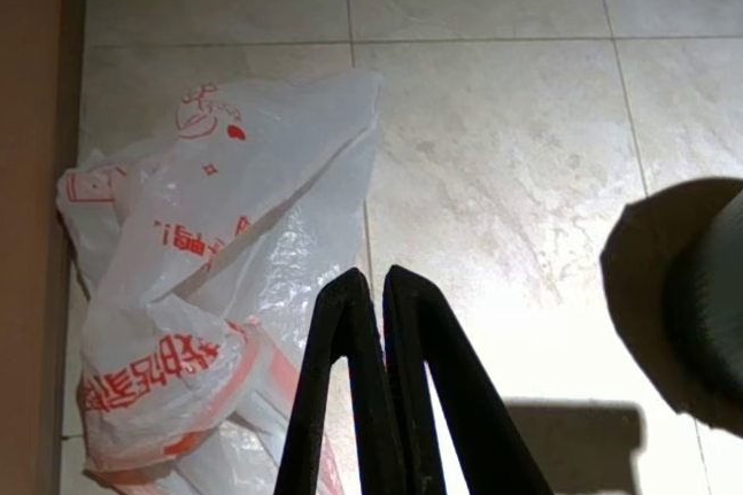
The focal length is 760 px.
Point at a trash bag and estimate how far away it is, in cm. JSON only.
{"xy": [210, 215], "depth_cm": 55.8}
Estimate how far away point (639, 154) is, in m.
0.916
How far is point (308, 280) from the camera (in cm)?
77.3
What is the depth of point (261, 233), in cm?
72.1
